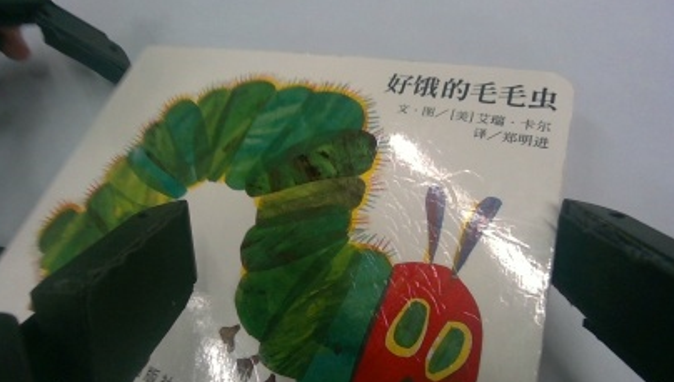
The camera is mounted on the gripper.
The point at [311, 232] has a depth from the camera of 11 centimeters.
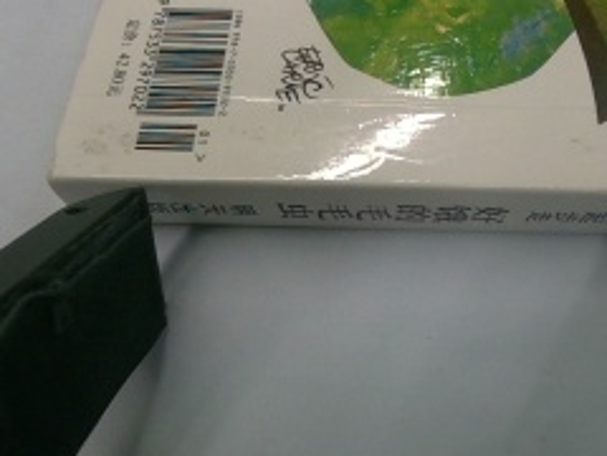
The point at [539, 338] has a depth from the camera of 9 centimeters.
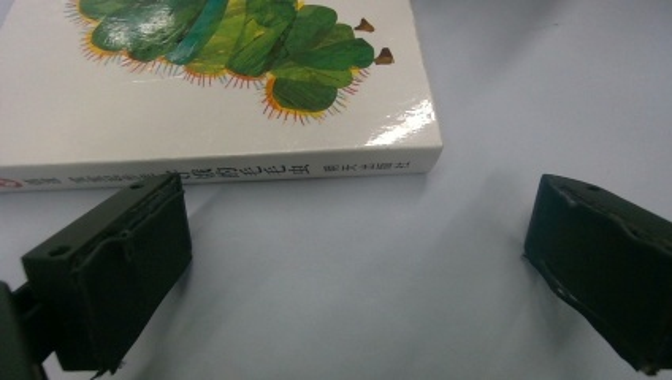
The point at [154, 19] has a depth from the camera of 11 centimeters.
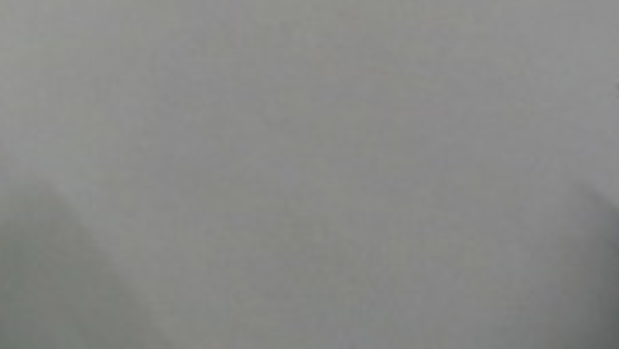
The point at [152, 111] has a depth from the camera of 11 centimeters.
